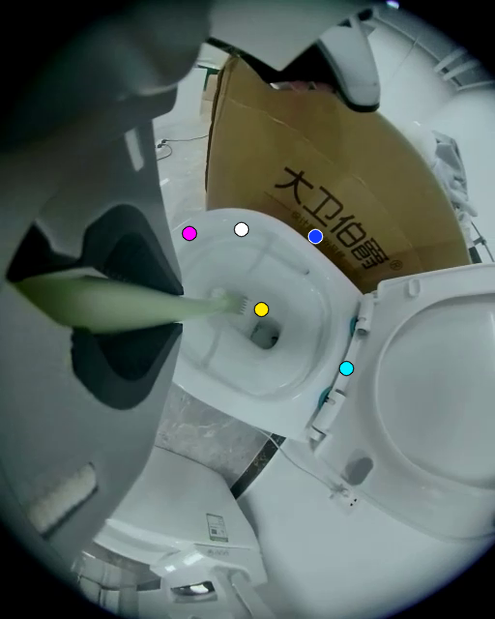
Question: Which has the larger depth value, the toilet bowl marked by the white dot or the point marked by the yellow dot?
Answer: point marked by the yellow dot

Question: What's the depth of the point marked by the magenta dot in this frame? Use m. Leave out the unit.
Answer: 0.224

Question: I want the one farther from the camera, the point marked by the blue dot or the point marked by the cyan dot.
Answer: point marked by the blue dot

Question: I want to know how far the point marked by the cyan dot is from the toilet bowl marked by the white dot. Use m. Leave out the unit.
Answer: 0.337

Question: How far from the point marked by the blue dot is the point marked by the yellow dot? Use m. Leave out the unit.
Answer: 0.257

